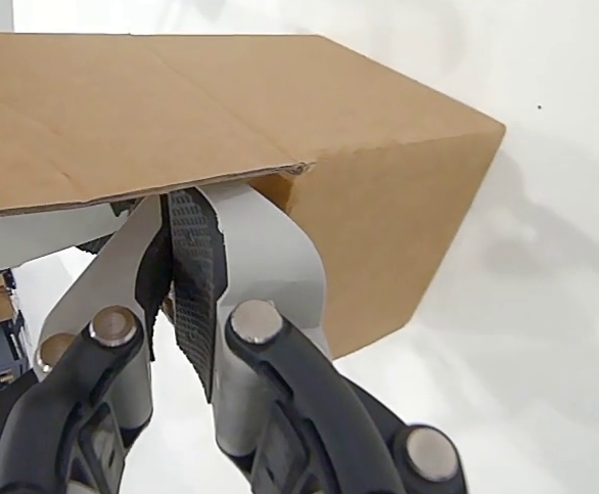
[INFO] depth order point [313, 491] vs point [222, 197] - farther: point [222, 197]
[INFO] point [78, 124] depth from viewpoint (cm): 9.0
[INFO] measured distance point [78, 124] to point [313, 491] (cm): 7.6
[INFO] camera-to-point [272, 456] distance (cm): 8.7
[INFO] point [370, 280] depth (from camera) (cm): 15.1
